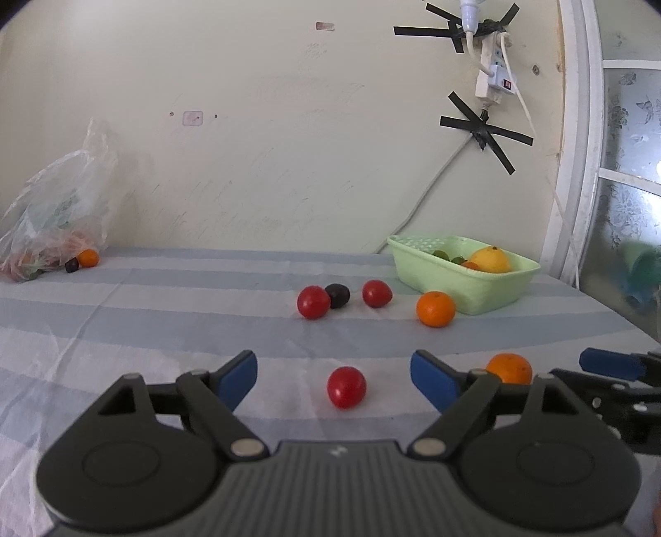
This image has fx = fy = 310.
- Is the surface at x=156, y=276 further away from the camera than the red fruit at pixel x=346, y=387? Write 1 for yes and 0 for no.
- 1
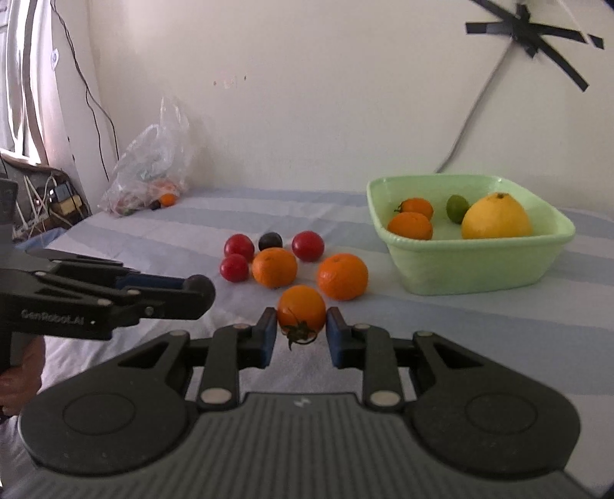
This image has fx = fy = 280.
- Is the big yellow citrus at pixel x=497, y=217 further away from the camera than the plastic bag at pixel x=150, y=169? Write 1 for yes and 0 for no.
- 0
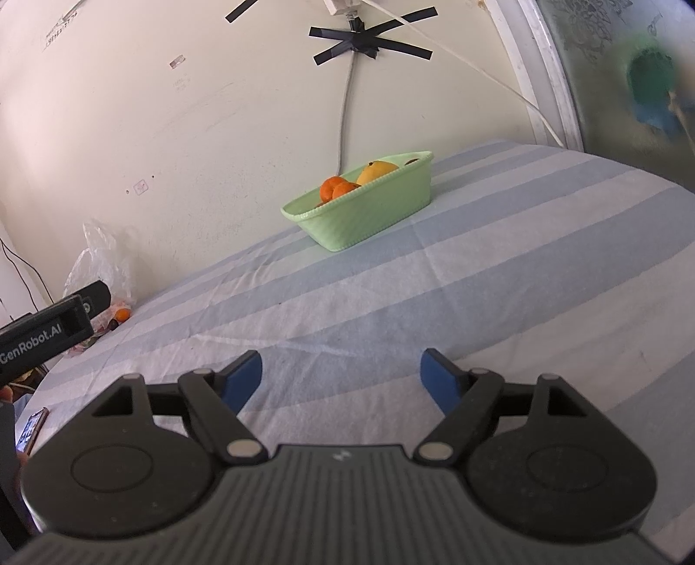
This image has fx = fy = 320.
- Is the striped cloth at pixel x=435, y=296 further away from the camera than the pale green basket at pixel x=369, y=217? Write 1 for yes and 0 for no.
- 0
